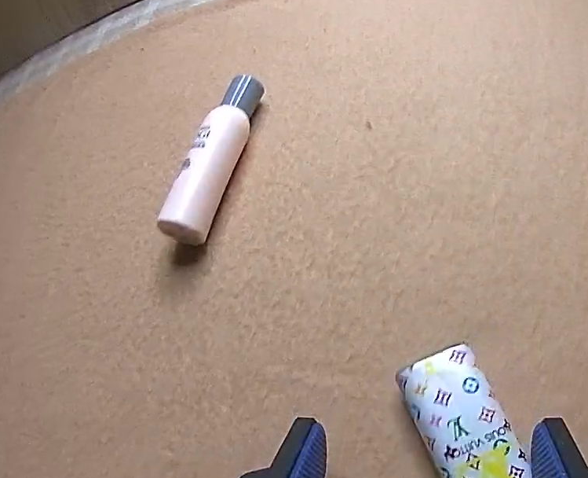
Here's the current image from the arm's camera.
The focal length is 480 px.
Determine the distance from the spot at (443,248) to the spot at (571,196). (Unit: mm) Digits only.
45
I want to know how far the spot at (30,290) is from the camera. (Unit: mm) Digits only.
224
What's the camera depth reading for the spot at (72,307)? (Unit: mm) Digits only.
203
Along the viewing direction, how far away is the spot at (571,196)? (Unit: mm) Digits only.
134
